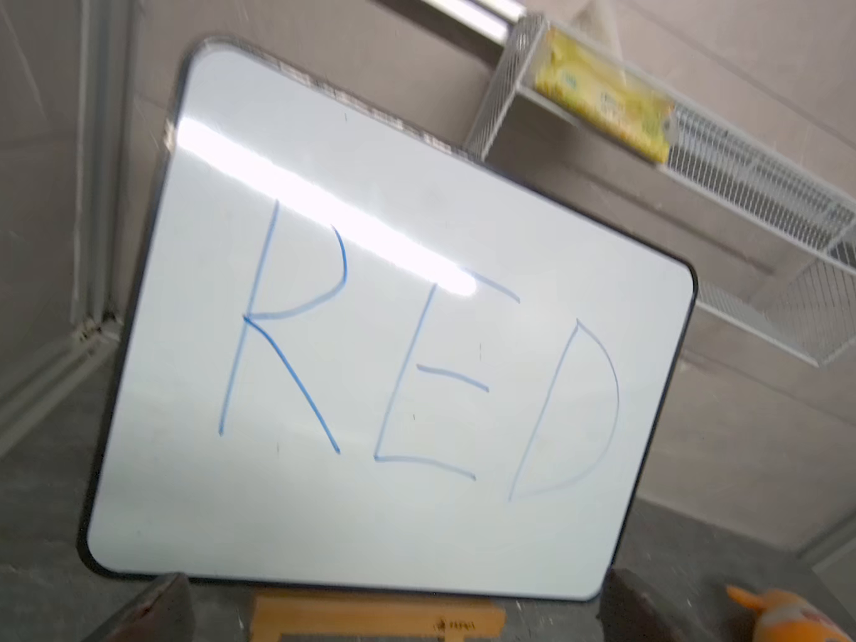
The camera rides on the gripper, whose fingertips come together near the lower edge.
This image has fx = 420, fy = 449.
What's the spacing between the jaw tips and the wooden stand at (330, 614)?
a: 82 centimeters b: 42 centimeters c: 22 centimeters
c: 22 centimeters
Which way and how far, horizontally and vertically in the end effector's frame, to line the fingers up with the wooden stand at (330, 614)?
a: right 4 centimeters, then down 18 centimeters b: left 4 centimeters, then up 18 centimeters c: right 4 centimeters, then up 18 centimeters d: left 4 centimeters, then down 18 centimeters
d: left 4 centimeters, then down 18 centimeters
